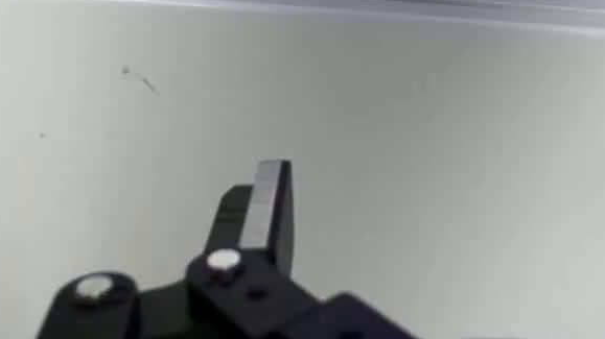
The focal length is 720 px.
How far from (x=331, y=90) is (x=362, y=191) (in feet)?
0.224

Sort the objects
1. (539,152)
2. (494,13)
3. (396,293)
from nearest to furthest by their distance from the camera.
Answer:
(494,13), (539,152), (396,293)

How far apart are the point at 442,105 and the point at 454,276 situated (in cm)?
12.3

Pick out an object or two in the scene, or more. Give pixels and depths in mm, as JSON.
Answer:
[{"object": "white counter", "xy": [363, 139], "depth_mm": 407}]

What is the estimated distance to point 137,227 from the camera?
1.352 feet

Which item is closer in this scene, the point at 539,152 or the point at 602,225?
the point at 539,152

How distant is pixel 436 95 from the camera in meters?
0.401

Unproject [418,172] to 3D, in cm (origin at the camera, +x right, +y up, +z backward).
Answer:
(6.9, -0.1, -42.3)

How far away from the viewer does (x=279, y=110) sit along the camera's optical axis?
0.390m

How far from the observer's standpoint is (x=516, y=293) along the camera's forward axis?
1.580 ft

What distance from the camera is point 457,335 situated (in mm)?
490

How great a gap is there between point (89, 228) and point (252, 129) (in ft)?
0.347

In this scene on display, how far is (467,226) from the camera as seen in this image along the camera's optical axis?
448 mm

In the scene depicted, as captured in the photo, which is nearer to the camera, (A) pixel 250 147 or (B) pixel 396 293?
(A) pixel 250 147

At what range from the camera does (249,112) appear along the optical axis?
0.388 metres

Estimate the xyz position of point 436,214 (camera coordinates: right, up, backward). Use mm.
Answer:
(83, -27, -440)

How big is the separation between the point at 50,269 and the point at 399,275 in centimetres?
20.7

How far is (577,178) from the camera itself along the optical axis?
445mm
